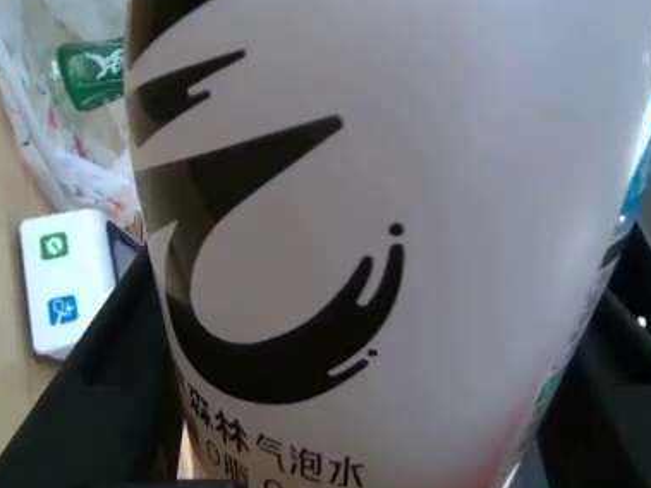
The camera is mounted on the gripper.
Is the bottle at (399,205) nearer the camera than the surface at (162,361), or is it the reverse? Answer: bottle at (399,205)
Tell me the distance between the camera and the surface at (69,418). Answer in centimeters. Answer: 7.3
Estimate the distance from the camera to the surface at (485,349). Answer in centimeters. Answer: 6.6
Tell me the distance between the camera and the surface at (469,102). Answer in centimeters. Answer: 5.4
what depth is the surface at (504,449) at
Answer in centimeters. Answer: 7.7
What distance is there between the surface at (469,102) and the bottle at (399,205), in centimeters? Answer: 1.2
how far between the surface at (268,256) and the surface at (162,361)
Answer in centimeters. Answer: 3.3
